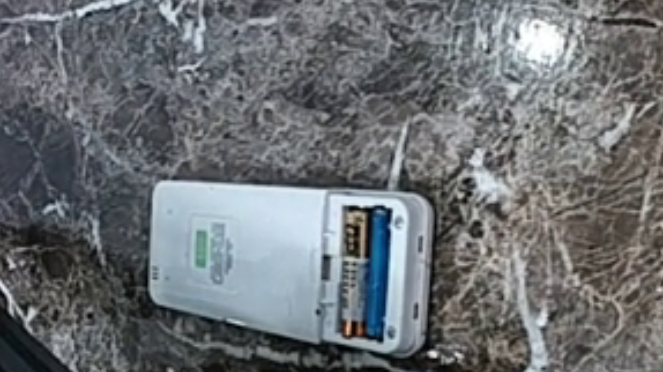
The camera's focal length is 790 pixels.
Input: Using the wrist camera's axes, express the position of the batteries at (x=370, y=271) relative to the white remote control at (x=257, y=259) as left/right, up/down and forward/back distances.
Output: right: 0.040 m, then down: 0.003 m, then back: 0.031 m
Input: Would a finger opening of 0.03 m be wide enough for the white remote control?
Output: no
